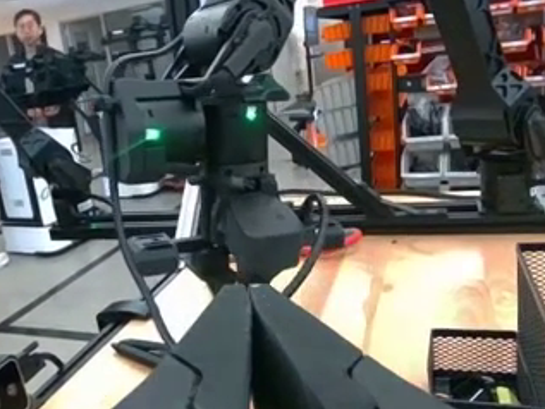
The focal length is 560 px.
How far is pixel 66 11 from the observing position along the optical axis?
4618 millimetres

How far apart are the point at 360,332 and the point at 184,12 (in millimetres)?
446

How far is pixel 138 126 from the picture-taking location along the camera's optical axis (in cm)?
39.1

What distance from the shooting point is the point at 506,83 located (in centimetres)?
61.9

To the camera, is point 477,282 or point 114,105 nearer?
point 114,105

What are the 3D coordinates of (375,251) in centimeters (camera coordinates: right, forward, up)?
(11.2, 64.5, -5.3)

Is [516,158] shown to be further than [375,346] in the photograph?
Yes

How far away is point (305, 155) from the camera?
0.716m

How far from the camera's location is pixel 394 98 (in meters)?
2.482

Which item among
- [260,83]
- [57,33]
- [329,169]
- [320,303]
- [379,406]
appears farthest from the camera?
[57,33]

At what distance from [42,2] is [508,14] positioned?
12.895ft

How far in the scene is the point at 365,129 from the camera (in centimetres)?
256.6

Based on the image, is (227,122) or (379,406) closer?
(379,406)

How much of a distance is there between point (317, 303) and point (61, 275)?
2971 millimetres

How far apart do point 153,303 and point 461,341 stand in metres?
0.222

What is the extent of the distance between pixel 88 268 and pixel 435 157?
196.8 cm

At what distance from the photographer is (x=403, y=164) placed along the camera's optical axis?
2353 mm

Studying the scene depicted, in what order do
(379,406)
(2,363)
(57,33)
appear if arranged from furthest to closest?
(57,33) > (2,363) > (379,406)

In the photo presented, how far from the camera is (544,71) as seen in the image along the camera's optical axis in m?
2.044

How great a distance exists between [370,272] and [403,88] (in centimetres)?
202.7

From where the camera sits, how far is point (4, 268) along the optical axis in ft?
11.067

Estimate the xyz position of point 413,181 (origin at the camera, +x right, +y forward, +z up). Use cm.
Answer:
(54.4, 229.2, 9.1)

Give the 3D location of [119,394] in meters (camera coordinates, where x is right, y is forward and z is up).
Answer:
(-0.119, 0.415, -0.148)
